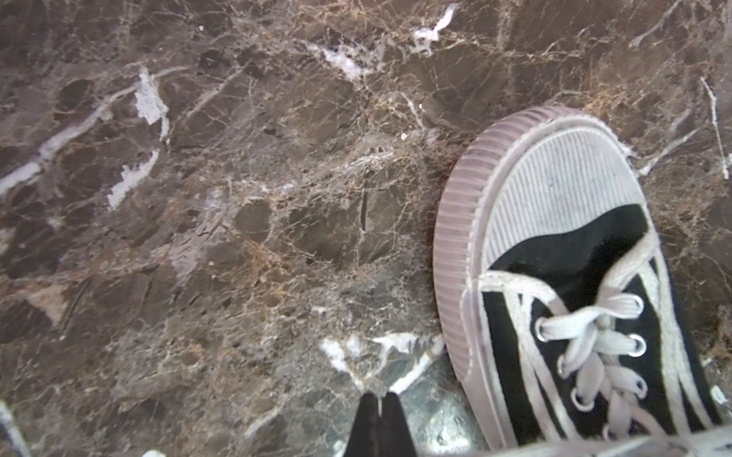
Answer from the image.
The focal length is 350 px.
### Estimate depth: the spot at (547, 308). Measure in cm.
Its depth is about 13.5 cm.

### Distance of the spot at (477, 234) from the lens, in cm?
The camera is 13.4 cm from the spot at (477, 234).

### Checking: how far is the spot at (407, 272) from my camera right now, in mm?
Approximately 166 mm.

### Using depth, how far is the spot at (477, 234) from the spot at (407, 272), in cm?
Close to 4.3 cm.

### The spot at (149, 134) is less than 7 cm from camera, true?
no

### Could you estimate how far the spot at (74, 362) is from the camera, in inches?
Its depth is about 5.8 in.

